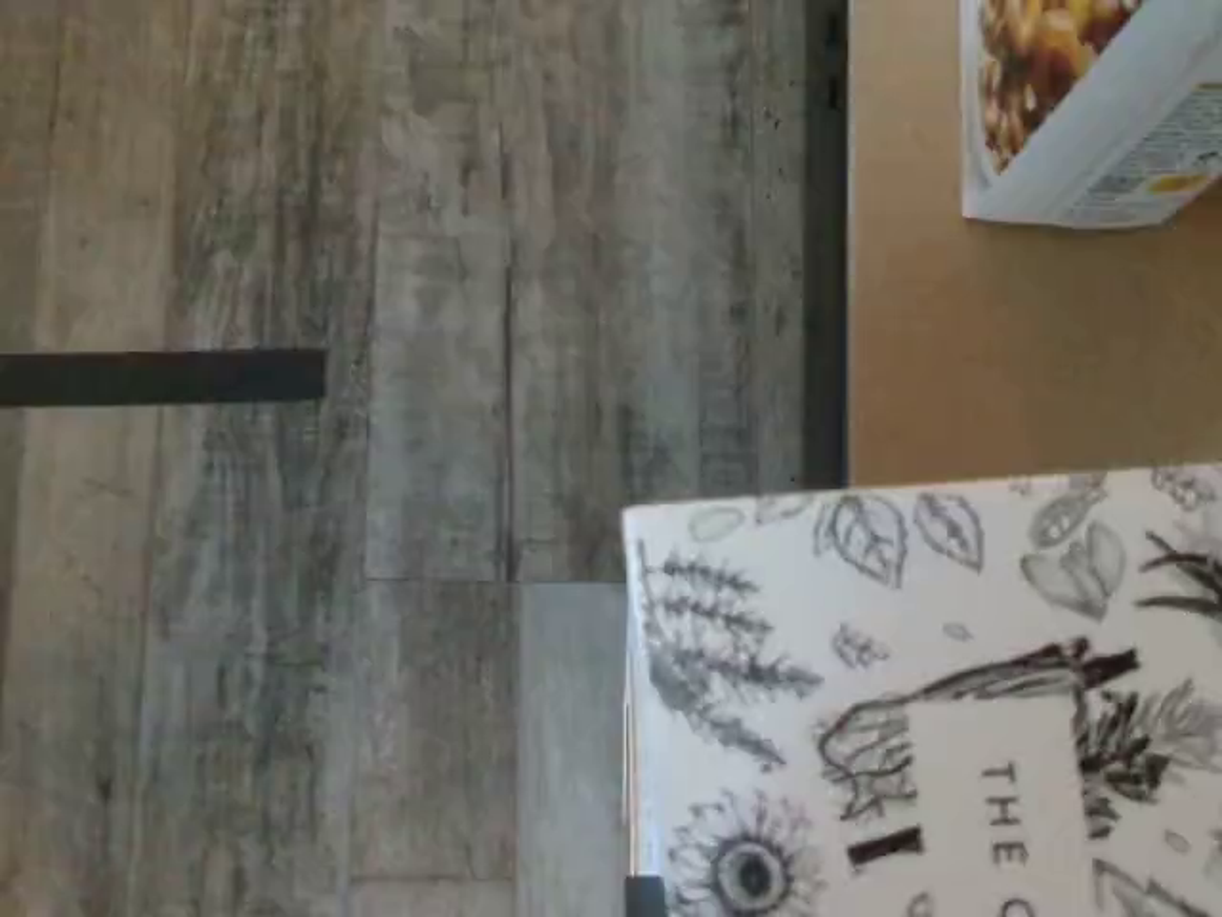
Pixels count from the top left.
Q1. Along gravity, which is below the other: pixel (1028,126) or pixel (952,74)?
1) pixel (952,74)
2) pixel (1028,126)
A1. 1) pixel (952,74)

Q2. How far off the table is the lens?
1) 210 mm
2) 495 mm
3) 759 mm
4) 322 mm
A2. 4) 322 mm

